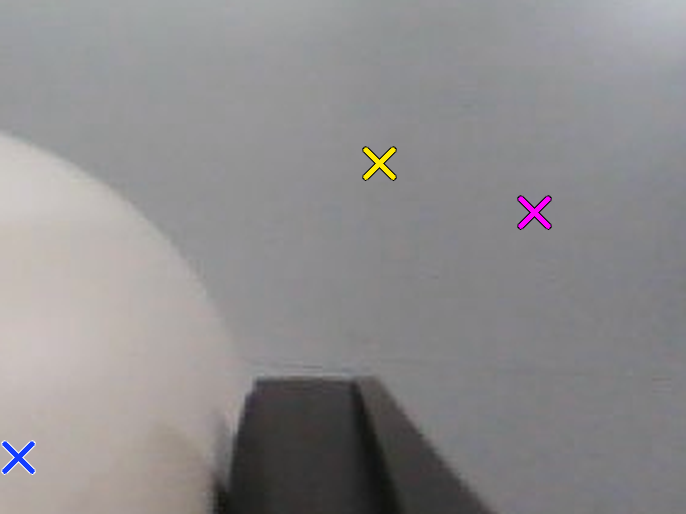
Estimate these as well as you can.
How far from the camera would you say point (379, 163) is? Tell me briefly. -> About 5.1 ft.
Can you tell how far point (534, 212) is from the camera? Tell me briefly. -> The camera is 4.9 ft from point (534, 212).
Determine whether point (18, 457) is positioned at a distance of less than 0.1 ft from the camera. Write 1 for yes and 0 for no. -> 0
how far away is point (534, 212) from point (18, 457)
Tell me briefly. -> ~4.7 ft
